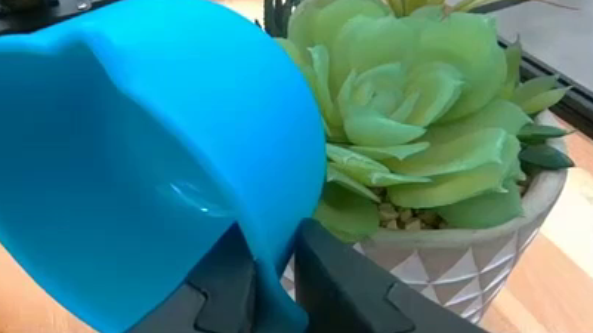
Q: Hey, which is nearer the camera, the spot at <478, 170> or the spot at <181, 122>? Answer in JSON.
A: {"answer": "spot at <181, 122>"}
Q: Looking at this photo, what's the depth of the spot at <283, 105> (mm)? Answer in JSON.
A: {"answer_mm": 98}
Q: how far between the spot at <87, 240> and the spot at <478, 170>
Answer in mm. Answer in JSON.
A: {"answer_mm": 115}
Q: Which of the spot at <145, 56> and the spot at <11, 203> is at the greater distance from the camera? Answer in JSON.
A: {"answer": "spot at <11, 203>"}
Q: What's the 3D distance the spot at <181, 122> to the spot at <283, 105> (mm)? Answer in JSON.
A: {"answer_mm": 27}
